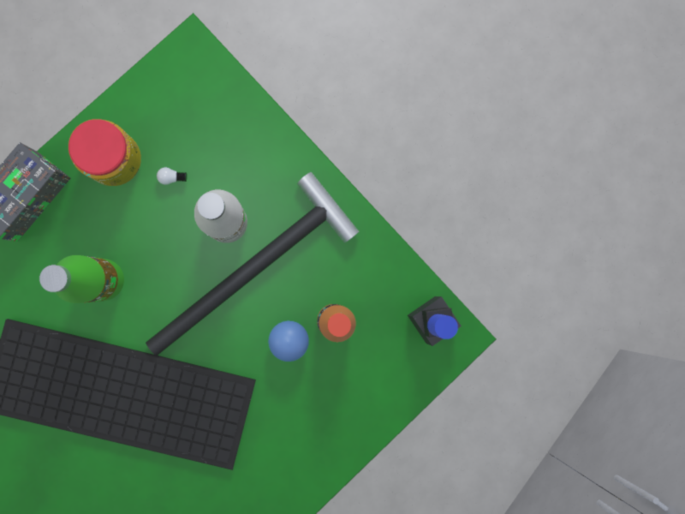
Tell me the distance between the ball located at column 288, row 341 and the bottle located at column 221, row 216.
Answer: roughly 0.236 m
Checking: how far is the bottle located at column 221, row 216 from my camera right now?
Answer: roughly 0.892 m
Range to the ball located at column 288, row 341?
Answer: roughly 1.049 m
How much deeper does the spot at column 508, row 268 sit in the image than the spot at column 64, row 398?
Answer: roughly 0.885 m
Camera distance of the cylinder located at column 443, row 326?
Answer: roughly 0.985 m
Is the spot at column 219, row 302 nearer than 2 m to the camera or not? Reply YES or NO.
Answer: YES
